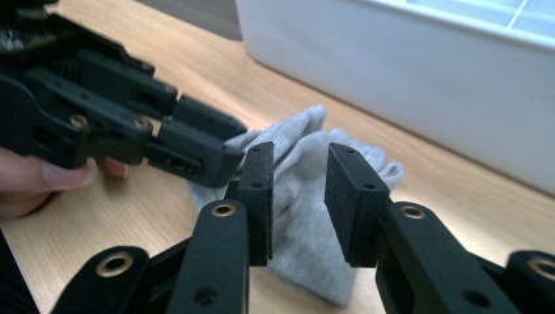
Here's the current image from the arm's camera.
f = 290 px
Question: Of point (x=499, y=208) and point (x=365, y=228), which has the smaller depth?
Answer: point (x=365, y=228)

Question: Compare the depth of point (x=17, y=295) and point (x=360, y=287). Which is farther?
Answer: point (x=17, y=295)

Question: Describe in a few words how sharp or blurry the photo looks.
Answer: slightly soft and grainy

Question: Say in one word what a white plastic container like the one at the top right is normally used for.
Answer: storage

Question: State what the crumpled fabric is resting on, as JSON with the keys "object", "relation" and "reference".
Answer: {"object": "grey fabric", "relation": "on", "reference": "wooden surface"}

